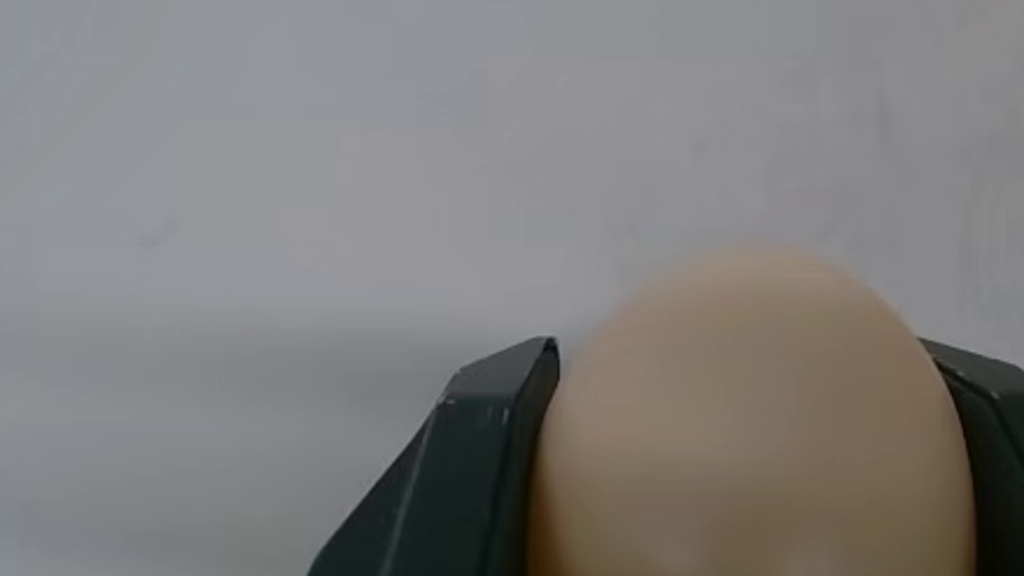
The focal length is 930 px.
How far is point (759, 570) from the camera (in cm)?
6.7
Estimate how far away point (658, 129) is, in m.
0.121
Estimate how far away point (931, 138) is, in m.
0.119
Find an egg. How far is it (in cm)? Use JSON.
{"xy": [754, 497], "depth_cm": 6.8}
